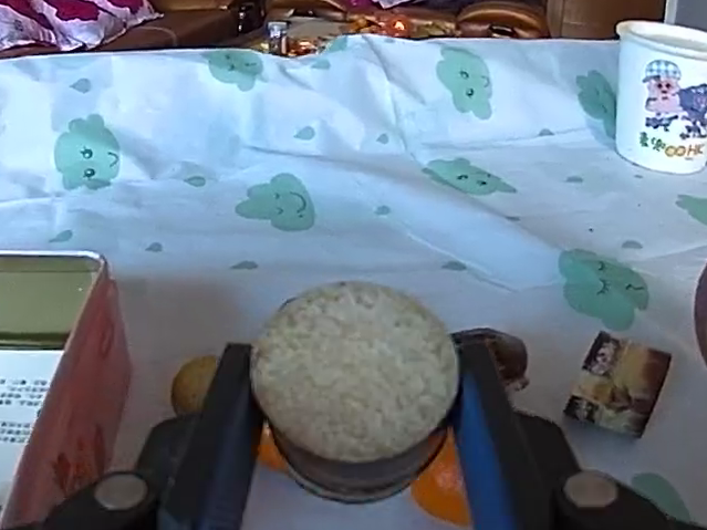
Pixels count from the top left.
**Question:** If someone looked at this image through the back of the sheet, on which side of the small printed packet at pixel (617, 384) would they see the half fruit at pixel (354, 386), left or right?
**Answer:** Right.

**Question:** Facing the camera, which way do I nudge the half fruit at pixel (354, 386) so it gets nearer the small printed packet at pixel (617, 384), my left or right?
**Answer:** Left.

